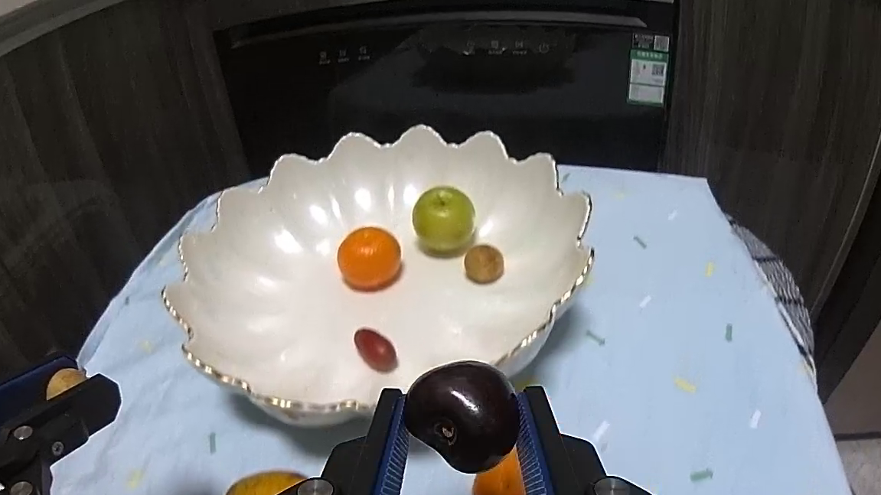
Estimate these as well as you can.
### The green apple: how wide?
Probably around 0.045 m.

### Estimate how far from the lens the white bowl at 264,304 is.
About 0.326 m from the camera.

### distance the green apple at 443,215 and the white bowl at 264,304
Estimated: 0.148 m.

